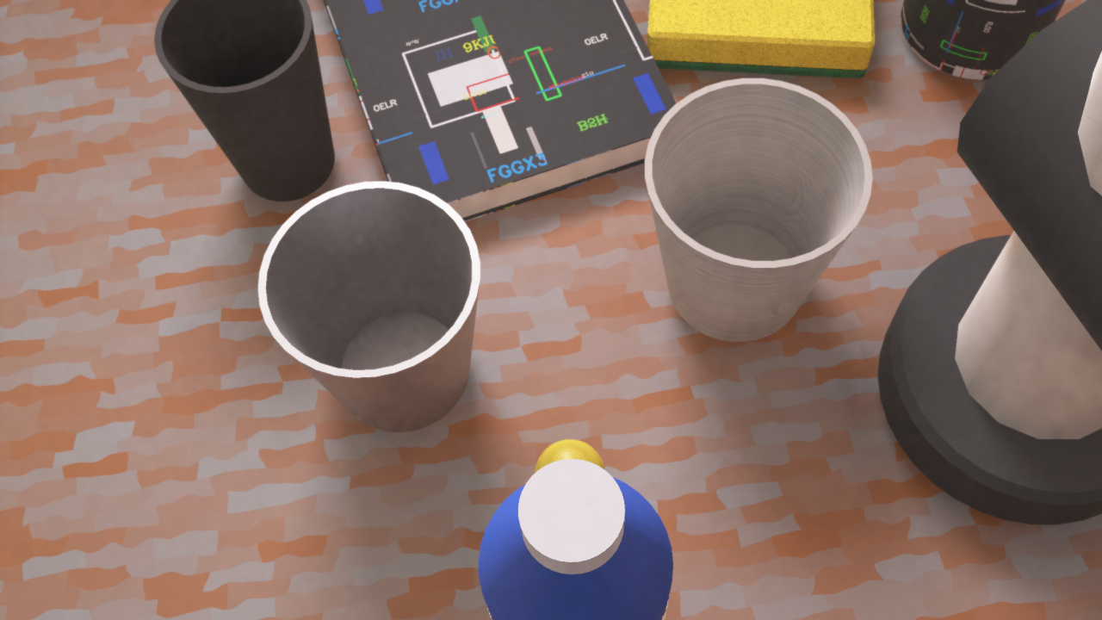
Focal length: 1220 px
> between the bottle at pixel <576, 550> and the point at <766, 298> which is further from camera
the point at <766, 298>
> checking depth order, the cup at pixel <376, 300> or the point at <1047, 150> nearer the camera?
the point at <1047, 150>
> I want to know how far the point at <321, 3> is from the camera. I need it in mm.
666 mm
